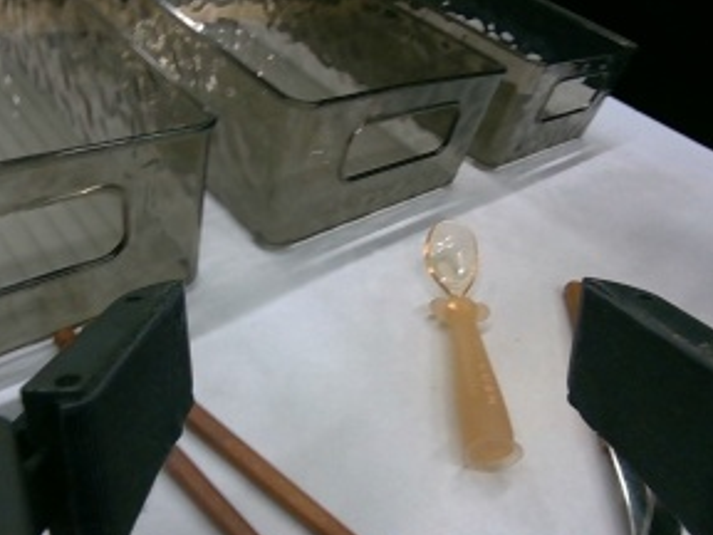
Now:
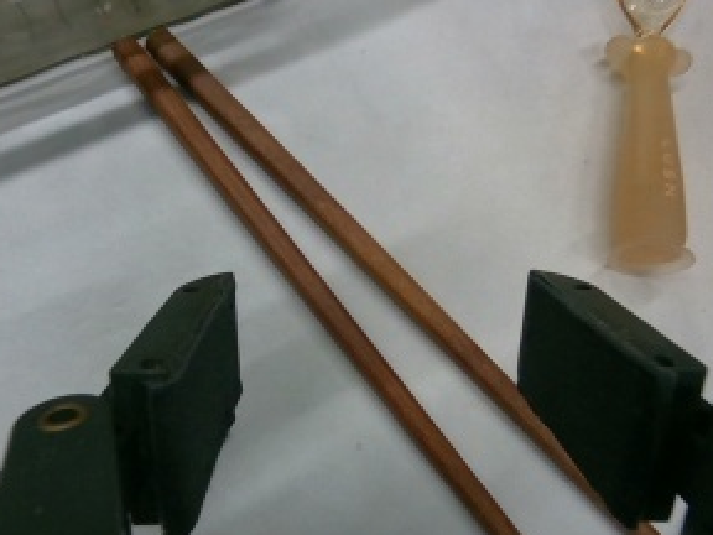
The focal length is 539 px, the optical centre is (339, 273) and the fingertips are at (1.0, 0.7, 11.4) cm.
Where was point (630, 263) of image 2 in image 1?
[480, 461]
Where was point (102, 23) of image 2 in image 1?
[46, 319]
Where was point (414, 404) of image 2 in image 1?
out of view
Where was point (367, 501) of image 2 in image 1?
out of view
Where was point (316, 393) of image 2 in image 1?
out of view
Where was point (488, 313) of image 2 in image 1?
[379, 519]
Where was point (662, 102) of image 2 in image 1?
[474, 339]
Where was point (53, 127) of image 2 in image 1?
out of view
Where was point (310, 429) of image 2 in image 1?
out of view
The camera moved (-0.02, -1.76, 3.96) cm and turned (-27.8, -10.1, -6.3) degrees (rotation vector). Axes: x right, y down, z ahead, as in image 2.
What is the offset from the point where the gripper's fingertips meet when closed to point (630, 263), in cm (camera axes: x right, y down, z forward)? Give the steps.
In image 1: (480, 461)
Lens distortion: small
Corrected for the turn = (480, 461) rotated by (27.8, 10.1, 6.3) degrees = (570, 214)
Parallax in x = 570 - 630 = -60 px
Pixels from centre = 570 - 339 = 231 px
Depth = (focal length * move right - pixels from centre * move ahead) / parallax = (539 * (-0.02) - 231 * 3.96) / (-60) = (-10.78 - 914.76) / (-60) = -925.54 / (-60) = 15.4 cm
Right of the camera = (x - centre x) * depth / focal length = (630 - 339) * 15.4 / 539 = 8.3 cm
Down from the camera = (y - centre y) * depth / focal length = (263 - 273) * 15.4 / 539 = -0.3 cm
From the fingertips = (right, down, depth) - fingertips = (8.3, -0.3, 15.4) - (1.0, 0.7, 11.4) = (7.3, -1.0, 4.0) cm
Between the fingers? no
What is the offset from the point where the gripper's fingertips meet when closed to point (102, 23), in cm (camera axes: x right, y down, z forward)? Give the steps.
In image 1: (46, 319)
Lens distortion: small
Corrected for the turn = (46, 319) rotated by (27.8, 10.1, 6.3) degrees = (152, 23)
Parallax in x = 152 - 102 = 50 px
Pixels from centre = 152 - 339 = -187 px
Depth = (focal length * move right - pixels from centre * move ahead) / parallax = (539 * (-0.02) - (-187) * 3.96) / 50 = (-10.78 - (-740.52)) / 50 = 729.74 / 50 = 14.6 cm
Right of the camera = (x - centre x) * depth / focal length = (102 - 339) * 14.6 / 539 = -6.4 cm
Down from the camera = (y - centre y) * depth / focal length = (23 - 273) * 14.6 / 539 = -6.8 cm
From the fingertips = (right, down, depth) - fingertips = (-6.4, -6.8, 14.6) - (1.0, 0.7, 11.4) = (-7.4, -7.5, 3.2) cm
Between the fingers? no
